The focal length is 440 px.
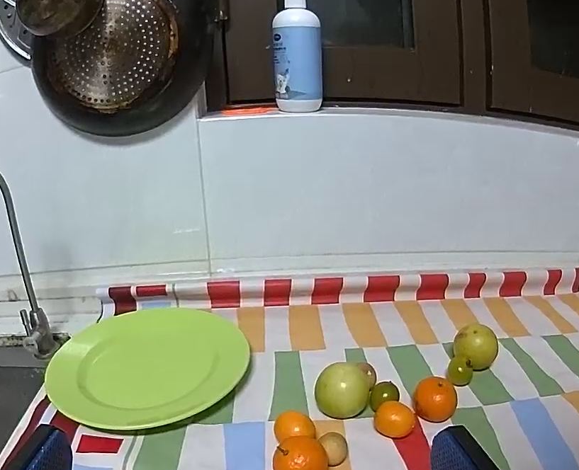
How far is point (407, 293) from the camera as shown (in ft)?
1.90

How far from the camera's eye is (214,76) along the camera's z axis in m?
0.56

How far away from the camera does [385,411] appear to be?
336 mm

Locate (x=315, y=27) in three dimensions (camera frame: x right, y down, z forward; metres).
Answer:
(0.035, -0.258, 0.497)

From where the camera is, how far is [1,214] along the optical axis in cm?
52.6

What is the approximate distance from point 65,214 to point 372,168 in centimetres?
41.1

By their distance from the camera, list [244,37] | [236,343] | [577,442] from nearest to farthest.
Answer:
[577,442]
[236,343]
[244,37]

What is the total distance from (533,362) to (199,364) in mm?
381

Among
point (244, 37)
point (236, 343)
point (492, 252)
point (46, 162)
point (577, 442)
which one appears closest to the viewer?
point (577, 442)

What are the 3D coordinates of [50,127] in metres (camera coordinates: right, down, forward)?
(-0.305, -0.152, 0.498)

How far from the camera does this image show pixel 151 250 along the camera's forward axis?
0.56m

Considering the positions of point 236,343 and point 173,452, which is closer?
point 173,452

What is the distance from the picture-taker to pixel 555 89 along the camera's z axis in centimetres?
58.9

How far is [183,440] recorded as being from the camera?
1.090ft

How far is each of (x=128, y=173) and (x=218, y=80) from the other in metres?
0.17

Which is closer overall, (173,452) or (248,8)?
(173,452)

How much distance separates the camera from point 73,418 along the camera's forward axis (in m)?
0.33

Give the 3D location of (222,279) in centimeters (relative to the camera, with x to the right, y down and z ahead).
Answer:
(-8.7, 5.7, 55.9)

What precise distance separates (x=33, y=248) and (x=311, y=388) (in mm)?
436

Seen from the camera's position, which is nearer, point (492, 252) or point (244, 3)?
point (244, 3)

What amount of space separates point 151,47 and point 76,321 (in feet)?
1.23

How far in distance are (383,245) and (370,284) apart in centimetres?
5.6

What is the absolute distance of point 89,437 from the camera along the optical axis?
32.7 centimetres
